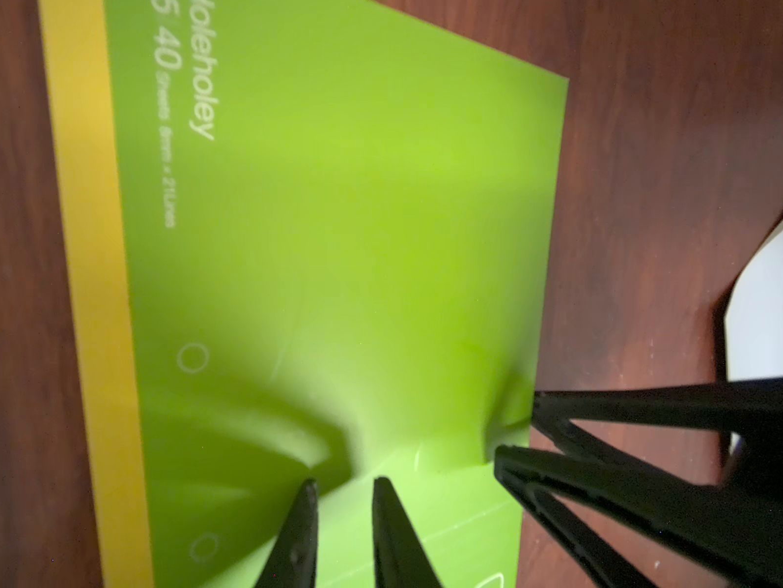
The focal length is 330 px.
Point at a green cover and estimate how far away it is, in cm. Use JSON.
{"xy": [343, 228], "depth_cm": 9.3}
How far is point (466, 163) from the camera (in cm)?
11.0
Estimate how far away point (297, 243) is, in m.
0.09
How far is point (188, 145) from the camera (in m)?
0.07
